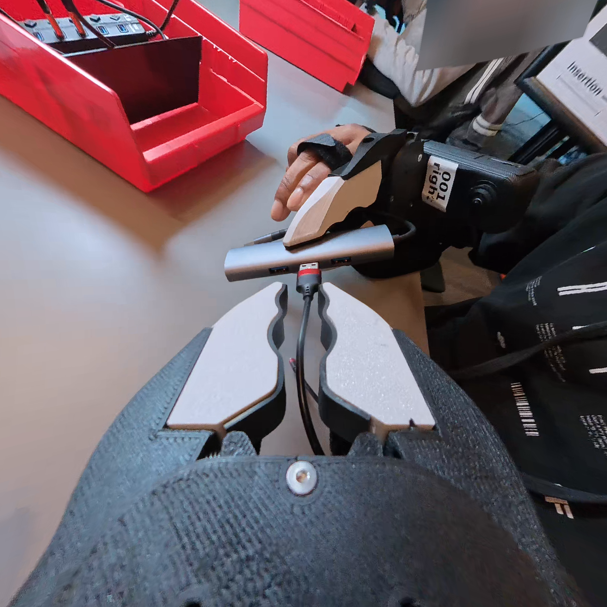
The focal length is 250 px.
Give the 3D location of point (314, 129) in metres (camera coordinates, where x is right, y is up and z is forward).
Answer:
(0.021, 0.323, 0.471)

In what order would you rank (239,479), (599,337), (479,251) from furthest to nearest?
(479,251) → (599,337) → (239,479)

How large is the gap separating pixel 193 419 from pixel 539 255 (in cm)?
39.1

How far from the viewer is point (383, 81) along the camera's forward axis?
2.323 feet

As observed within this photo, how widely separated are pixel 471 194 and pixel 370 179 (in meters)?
0.079

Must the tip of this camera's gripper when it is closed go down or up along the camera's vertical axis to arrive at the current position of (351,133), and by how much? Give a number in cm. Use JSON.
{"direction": "up", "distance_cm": 12.8}

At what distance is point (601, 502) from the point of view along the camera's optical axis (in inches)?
7.05

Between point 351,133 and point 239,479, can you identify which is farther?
point 351,133

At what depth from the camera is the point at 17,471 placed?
0.161m

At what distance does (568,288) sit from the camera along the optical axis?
24.9cm

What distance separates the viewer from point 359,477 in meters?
0.050

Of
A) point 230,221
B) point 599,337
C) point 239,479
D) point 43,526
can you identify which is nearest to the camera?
point 239,479

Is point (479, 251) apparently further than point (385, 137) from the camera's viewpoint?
Yes

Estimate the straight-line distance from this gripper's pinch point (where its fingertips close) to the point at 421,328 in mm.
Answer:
248

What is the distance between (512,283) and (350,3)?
793 millimetres

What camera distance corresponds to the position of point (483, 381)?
0.272 metres

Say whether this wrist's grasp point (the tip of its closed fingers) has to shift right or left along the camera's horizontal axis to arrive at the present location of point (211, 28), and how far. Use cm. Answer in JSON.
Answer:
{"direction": "left", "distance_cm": 11.3}

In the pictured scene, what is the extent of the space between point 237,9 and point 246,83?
534mm

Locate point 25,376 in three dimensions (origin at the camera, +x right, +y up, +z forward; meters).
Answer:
(-0.199, -0.052, 0.182)

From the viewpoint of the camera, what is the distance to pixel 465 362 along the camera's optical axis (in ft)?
0.972

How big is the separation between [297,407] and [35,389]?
0.644ft

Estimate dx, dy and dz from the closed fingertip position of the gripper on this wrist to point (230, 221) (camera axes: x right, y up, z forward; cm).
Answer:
(-8.7, 9.0, 16.2)

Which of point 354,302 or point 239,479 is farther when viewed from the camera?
point 354,302

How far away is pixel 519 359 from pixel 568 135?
55.8 cm

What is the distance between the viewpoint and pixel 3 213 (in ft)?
0.736

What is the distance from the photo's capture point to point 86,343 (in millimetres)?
203

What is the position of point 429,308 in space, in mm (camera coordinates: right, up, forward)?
(198, -7, 401)
